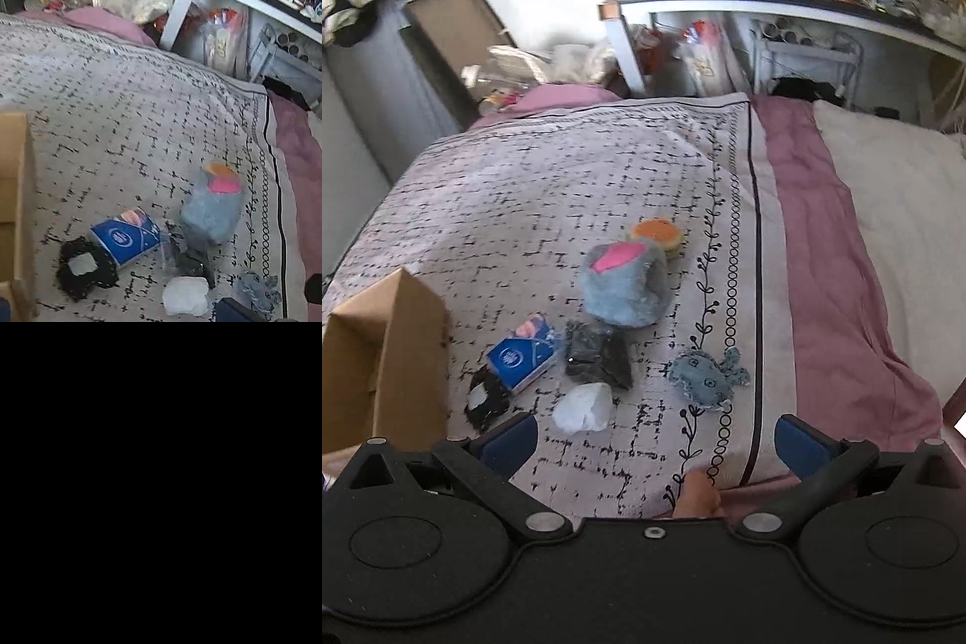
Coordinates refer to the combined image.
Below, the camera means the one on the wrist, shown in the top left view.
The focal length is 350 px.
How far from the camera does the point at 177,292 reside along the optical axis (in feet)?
1.011

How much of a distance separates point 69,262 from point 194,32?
1047 millimetres

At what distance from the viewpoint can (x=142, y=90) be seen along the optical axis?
629 millimetres

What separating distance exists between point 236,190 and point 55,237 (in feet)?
0.678

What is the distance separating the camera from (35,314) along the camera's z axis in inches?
10.65

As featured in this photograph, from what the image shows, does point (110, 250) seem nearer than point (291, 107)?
Yes

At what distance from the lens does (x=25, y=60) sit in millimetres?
608

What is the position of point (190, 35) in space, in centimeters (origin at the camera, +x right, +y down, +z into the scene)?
(11.4, -45.5, 118.6)

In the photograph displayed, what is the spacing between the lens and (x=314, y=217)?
50.8 centimetres

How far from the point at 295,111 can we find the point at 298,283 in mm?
490

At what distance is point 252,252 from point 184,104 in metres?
0.304

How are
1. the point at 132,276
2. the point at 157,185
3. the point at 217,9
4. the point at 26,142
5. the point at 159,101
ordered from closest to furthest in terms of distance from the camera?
the point at 26,142, the point at 132,276, the point at 157,185, the point at 159,101, the point at 217,9

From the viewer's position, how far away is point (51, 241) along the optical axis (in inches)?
13.22

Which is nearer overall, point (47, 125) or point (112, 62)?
point (47, 125)

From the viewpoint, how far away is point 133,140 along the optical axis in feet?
1.639

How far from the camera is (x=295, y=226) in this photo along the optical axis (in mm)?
499

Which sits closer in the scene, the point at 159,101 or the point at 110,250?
the point at 110,250

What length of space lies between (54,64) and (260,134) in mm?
430

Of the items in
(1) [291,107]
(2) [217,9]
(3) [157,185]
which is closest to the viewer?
(3) [157,185]

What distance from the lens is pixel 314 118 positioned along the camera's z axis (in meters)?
0.828

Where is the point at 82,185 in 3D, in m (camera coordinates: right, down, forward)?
(-0.095, 0.028, 0.407)

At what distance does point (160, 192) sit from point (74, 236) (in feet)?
0.435

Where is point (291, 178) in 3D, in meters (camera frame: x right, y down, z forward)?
(0.236, 0.025, 0.588)
